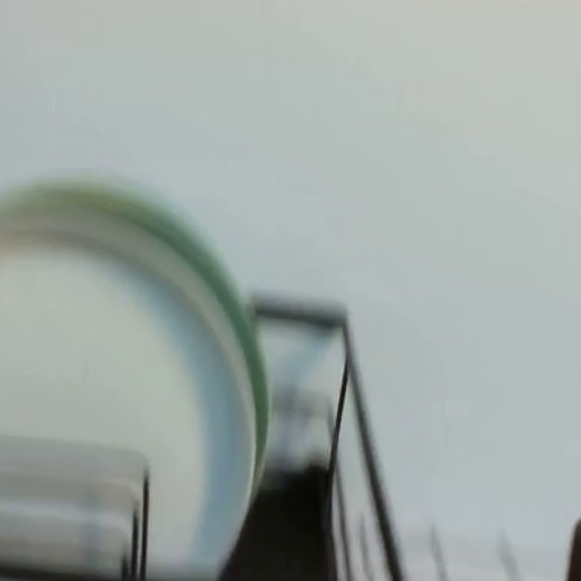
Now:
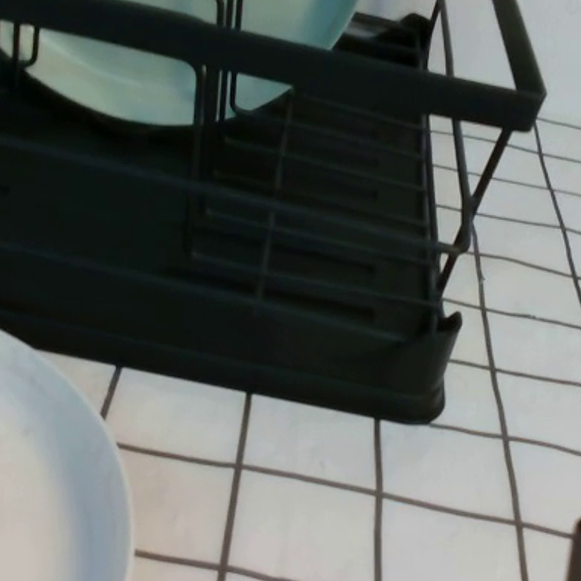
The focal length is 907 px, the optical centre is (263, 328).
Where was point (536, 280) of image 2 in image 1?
out of view
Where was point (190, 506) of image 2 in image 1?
out of view
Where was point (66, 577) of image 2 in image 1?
out of view
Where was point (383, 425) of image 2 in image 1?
out of view
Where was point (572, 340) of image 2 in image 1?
out of view
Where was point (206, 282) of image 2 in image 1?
out of view
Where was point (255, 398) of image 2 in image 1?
out of view
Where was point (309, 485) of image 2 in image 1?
out of view
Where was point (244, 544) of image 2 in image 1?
out of view
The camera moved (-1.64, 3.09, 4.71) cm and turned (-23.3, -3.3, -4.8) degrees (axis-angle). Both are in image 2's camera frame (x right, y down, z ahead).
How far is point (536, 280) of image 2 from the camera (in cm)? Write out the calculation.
Same point in image 1: out of view, so can't triangulate
Depth ≈ 43.2 cm
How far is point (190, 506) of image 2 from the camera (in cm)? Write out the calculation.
Same point in image 1: out of view, so can't triangulate
Depth ≈ 30.0 cm
